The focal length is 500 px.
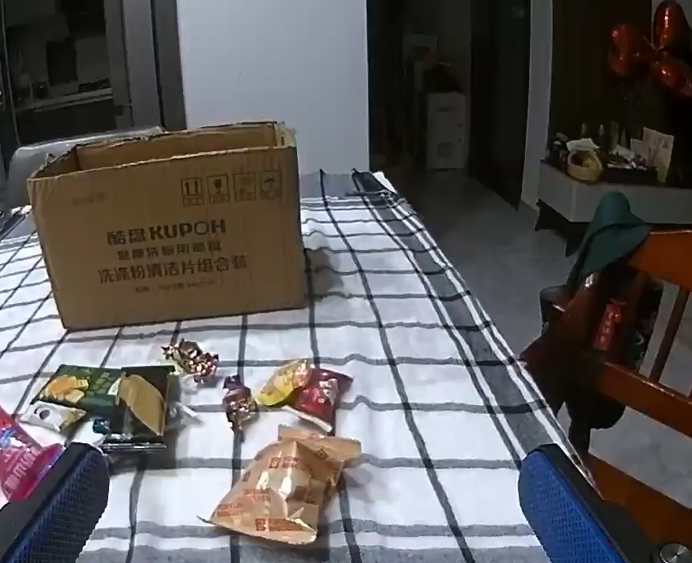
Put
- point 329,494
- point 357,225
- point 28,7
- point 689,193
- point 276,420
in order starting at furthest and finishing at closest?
point 28,7, point 689,193, point 357,225, point 276,420, point 329,494

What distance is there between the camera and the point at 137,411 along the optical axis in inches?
11.64

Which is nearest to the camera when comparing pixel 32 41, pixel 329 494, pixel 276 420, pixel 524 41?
pixel 329 494

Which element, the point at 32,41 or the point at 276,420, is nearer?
the point at 276,420

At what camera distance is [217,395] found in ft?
1.156

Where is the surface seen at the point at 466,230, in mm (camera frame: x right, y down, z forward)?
(646, -274, 2621)

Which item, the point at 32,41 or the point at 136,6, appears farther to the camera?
the point at 32,41

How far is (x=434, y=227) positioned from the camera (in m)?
2.651

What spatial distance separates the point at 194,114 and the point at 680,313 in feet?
4.828

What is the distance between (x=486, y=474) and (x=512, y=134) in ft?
9.871

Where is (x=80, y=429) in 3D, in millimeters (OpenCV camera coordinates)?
(-189, 105, 311)

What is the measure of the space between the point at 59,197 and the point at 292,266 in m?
0.212

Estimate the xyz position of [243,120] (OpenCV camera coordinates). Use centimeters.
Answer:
(-32.4, -52.3, 154.3)

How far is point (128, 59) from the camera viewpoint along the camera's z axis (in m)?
1.567

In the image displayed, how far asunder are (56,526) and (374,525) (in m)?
0.207

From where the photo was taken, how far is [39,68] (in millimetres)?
3241

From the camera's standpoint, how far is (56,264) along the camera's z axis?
0.390 m

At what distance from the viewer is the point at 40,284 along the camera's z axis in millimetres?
517

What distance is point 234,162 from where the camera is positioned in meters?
0.385

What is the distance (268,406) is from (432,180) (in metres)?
3.271

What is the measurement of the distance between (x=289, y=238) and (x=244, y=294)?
0.218ft

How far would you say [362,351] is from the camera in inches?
15.79
